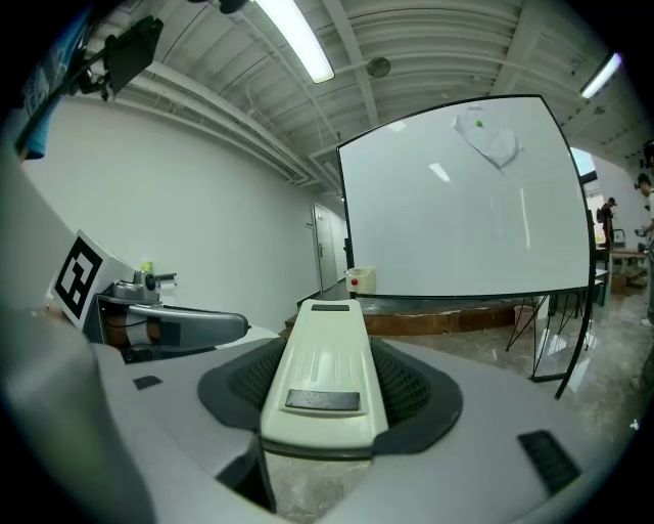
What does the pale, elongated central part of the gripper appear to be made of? Smooth, glossy plastic
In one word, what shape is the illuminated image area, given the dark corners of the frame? Circular
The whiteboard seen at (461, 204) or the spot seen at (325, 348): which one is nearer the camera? spot seen at (325, 348)
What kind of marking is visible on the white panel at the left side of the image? The panel bears a black-and-white, blocky square marker pattern.
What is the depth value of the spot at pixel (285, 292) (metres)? 2.41
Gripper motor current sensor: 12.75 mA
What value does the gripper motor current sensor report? The gripper motor current sensor reports 12.75 mA.
